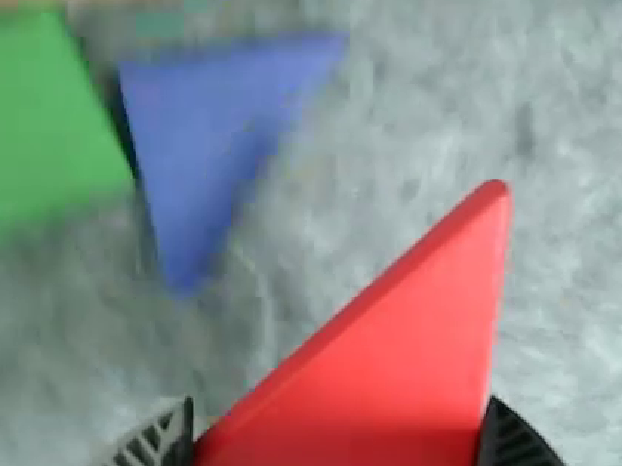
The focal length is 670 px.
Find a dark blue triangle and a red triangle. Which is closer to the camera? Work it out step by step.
Dark blue triangle: at (211, 113), depth ≈ 14.1 cm
Red triangle: at (342, 457), depth ≈ 12.0 cm
Depths: 12.0 < 14.1
Closer: red triangle
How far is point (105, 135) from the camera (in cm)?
13.6
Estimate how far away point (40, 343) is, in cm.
15.7
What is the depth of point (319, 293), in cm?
16.3
